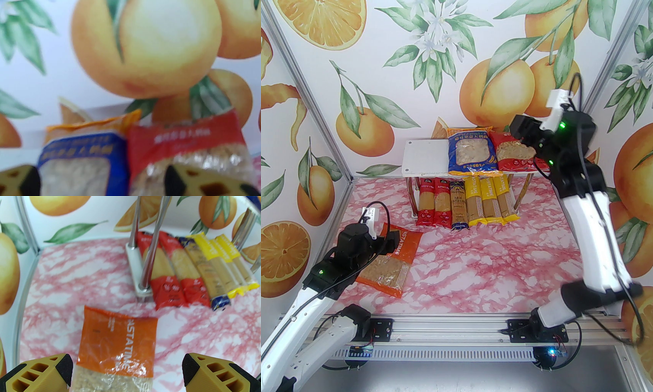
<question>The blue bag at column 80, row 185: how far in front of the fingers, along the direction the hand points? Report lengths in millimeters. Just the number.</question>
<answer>109</answer>
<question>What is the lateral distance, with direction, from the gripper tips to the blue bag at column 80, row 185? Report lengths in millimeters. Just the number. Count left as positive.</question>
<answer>+30</answer>
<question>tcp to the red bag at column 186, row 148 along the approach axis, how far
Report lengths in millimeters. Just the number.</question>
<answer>120</answer>
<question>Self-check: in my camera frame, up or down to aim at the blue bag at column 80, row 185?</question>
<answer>down</answer>
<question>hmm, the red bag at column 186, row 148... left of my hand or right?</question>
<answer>right</answer>
